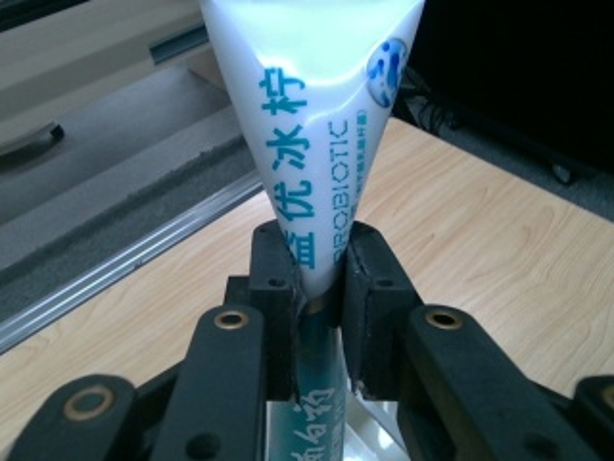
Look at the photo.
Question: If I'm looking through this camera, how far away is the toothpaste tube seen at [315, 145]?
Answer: about 7.6 cm

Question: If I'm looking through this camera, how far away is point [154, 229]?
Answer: about 131.9 cm

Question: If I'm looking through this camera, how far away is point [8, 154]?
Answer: about 160.5 cm

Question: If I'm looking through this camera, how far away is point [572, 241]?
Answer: about 42.6 cm

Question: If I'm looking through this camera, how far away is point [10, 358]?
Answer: about 36.9 cm

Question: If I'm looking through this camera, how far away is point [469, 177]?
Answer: about 49.2 cm

